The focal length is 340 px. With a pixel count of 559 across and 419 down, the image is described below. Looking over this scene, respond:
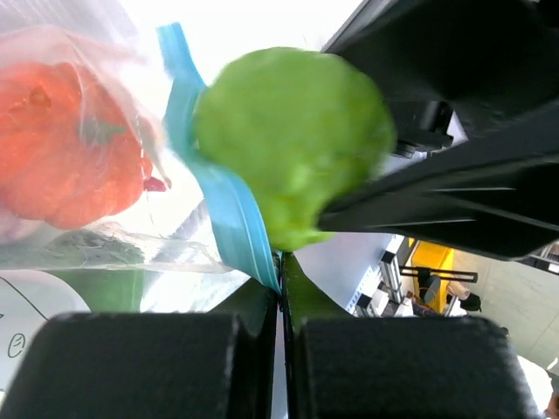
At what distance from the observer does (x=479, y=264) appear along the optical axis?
13.724 ft

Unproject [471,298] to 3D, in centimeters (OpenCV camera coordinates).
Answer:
(236.4, 108.7, 424.0)

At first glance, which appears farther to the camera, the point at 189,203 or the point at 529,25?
the point at 189,203

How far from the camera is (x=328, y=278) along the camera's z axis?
0.602 m

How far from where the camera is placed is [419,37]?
0.144 meters

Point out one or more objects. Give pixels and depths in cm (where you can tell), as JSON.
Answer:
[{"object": "lime", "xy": [293, 140], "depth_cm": 11.7}, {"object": "zipper", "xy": [229, 209]}]

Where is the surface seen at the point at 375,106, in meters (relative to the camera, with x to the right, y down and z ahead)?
(0.034, -0.039, 0.125)

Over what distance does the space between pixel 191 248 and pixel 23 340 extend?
5.51 inches

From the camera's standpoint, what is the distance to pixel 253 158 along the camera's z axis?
0.120 metres

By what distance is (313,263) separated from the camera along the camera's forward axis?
0.538 m

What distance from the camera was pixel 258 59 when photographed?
0.122 metres

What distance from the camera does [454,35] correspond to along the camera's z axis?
0.143m

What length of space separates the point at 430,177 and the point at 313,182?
0.127ft

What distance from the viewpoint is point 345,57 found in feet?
0.495

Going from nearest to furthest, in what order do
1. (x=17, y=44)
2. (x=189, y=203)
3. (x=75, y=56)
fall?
(x=17, y=44) → (x=75, y=56) → (x=189, y=203)

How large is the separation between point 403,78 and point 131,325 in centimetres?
16.5

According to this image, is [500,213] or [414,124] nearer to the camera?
[500,213]
